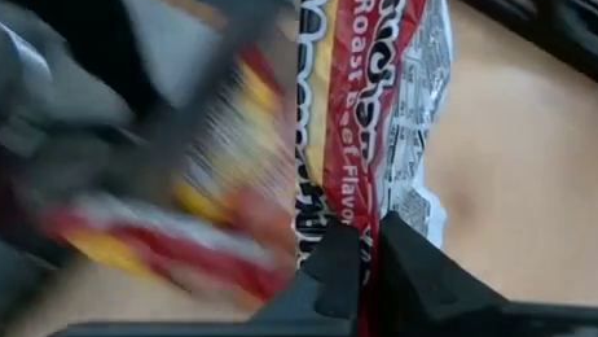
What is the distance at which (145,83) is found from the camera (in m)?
0.344

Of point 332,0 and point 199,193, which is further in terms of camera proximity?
point 199,193

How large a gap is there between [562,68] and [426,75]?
39.3 centimetres

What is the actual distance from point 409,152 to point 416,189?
0.013 m

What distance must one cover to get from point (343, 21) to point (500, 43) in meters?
0.395

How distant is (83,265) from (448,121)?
321 millimetres

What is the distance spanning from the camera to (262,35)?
367 mm

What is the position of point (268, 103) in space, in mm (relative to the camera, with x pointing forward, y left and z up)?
(338, 24, 52)

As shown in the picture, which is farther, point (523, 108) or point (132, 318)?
point (523, 108)

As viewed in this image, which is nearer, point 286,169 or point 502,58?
point 286,169

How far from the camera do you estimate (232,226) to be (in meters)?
0.299

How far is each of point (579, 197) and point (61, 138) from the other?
441mm

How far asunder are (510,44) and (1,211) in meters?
0.470

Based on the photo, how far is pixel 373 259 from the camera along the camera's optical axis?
87 mm

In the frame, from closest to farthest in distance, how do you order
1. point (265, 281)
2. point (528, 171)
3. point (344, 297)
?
point (344, 297), point (265, 281), point (528, 171)

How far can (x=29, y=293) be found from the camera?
0.293 metres

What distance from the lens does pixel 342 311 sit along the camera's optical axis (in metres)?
0.061

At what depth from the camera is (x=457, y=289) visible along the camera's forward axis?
0.211 feet

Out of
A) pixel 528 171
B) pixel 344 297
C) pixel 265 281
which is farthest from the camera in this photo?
pixel 528 171

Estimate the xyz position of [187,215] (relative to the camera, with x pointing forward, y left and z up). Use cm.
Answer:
(29.9, 7.9, -3.3)

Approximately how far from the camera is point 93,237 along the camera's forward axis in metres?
0.285

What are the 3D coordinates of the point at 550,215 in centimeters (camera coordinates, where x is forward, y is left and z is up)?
(35.6, -22.1, -4.1)

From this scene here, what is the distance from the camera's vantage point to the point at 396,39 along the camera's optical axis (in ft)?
0.280
